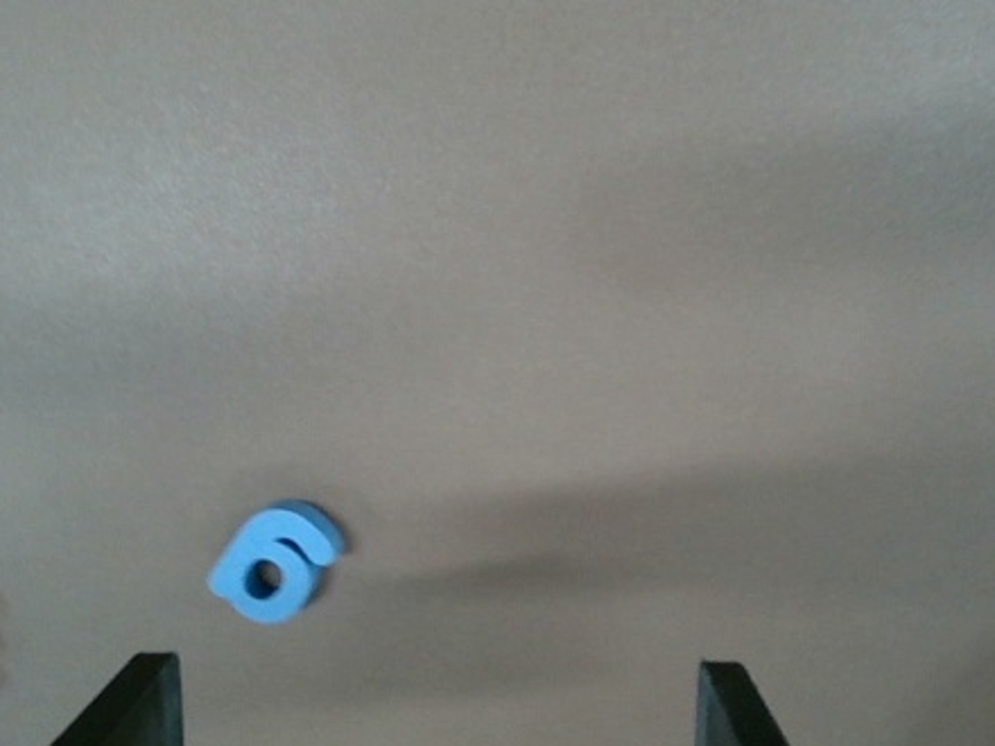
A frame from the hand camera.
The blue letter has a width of 2.5 cm.
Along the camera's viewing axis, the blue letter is 23.1 cm out.
